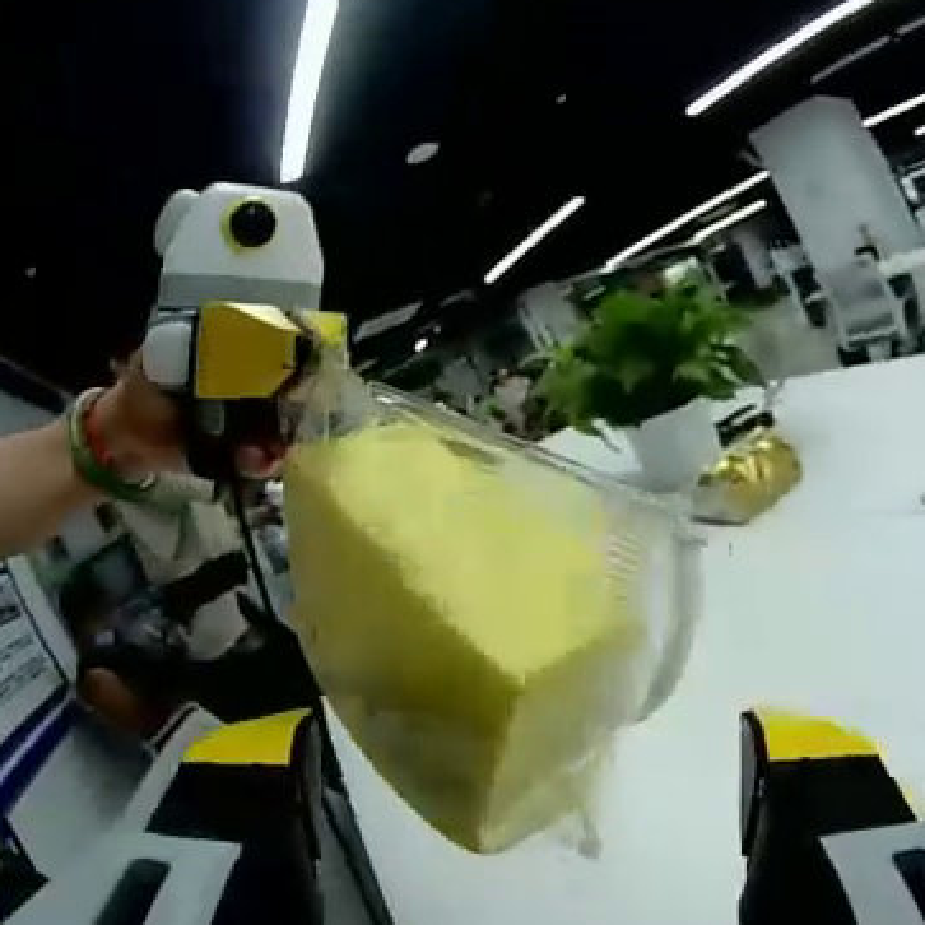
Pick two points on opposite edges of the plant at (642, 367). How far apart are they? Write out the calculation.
Actual size: about 19.7 cm
Endpoints: (619, 291), (657, 413)
Size in the image = sqrt((657 - 619)^2 + (413 - 291)^2) = 128 px
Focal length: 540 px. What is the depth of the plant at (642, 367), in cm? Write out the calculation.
Depth = focal length * actual size / size in the image = 540 * 19.7 / 128 = 83.1 cm
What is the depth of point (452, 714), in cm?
8.8
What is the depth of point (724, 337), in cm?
78.2
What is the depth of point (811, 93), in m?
3.725
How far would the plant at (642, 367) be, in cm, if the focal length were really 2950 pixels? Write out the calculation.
Depth = focal length * actual size / size in the image = 2950 * 19.7 / 128 = 454.0 cm
